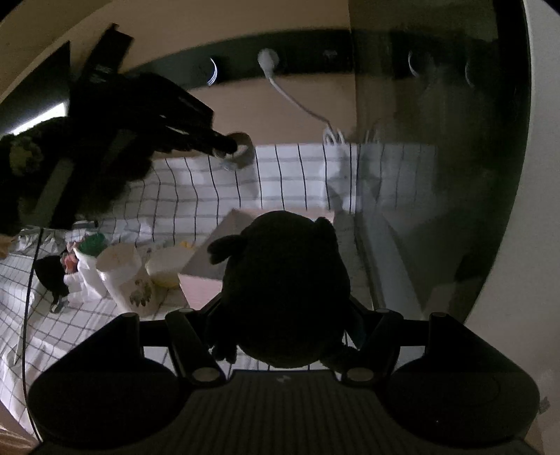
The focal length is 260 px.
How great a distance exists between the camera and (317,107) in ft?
1.36

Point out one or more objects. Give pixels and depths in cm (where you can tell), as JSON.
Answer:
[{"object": "tape roll", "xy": [243, 154]}, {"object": "black plush toy", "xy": [285, 291], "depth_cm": 9.5}, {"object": "checked cloth", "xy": [196, 196], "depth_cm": 52.0}, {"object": "dark glass panel", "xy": [438, 158]}, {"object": "pale pink box", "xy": [207, 284], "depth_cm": 31.5}, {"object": "cream bowl", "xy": [168, 266], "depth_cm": 41.0}]

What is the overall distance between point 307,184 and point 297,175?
26 mm

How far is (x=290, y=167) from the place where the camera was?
0.46m

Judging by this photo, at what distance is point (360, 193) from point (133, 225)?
0.47 meters

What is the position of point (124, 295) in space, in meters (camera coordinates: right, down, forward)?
(-0.219, 0.085, 0.316)

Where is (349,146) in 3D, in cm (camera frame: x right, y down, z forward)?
(11.7, -14.5, 39.2)

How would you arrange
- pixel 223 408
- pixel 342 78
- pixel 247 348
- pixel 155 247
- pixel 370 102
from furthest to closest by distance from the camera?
pixel 155 247, pixel 342 78, pixel 370 102, pixel 247 348, pixel 223 408

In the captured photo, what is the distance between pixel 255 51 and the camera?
0.36 meters

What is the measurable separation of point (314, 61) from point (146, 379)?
458mm

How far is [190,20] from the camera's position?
0.34 metres

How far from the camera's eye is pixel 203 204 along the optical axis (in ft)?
1.71

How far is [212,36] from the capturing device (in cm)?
35.3

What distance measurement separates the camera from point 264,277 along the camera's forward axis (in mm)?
96

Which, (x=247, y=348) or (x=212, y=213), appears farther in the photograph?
(x=212, y=213)

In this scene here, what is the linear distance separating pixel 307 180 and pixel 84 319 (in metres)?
0.47

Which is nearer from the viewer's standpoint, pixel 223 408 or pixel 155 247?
pixel 223 408

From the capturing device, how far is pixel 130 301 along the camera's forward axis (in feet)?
1.06
